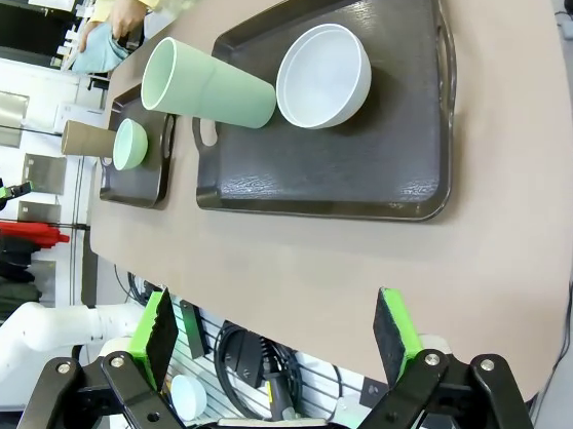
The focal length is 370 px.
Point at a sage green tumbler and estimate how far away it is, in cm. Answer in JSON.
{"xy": [188, 82], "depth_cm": 38.8}
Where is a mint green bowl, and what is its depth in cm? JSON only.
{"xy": [131, 143], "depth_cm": 72.1}
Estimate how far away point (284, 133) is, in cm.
47.2
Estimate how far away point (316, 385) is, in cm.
57.5
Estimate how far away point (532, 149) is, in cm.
25.4
